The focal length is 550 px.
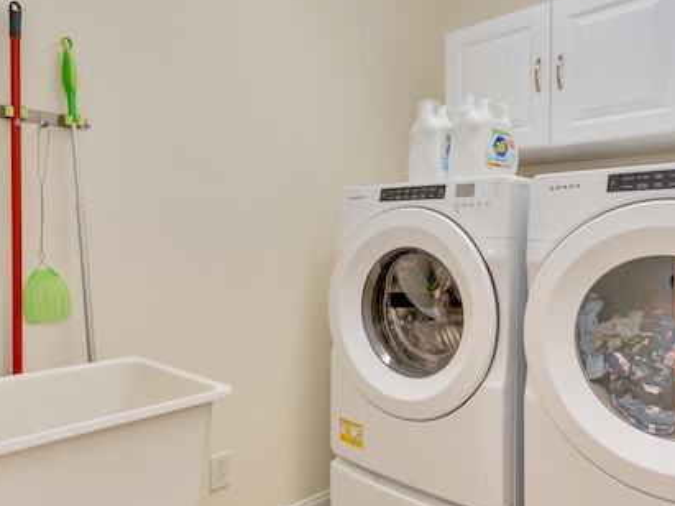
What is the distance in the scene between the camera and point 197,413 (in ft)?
3.62

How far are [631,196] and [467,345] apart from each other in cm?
54

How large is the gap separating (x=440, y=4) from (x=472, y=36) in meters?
0.57

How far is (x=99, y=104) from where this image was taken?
58.8 inches

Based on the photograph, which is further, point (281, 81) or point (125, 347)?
point (281, 81)

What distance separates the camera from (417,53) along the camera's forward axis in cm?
244

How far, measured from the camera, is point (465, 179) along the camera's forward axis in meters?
1.45

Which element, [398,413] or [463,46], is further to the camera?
[463,46]

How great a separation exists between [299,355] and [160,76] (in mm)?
1011

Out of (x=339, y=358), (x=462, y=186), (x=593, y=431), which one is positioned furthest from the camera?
(x=339, y=358)

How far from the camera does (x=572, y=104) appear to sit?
1.81m

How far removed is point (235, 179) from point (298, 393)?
779 millimetres

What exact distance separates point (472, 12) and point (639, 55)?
38.9 inches

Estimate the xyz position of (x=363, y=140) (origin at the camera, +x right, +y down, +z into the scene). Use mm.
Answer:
(111, -452, 2201)

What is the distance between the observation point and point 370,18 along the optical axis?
87.5 inches

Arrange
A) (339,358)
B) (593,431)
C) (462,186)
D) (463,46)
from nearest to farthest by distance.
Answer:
(593,431)
(462,186)
(339,358)
(463,46)

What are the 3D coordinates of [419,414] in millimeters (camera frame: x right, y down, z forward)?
(230, 448, 1492)

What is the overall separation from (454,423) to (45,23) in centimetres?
144

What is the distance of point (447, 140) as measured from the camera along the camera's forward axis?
5.63ft

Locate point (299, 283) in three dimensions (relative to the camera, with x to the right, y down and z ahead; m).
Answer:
(-0.13, 0.11, 1.96)

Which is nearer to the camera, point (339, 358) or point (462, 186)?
point (462, 186)

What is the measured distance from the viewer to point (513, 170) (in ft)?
5.57

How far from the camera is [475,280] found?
1.38 metres
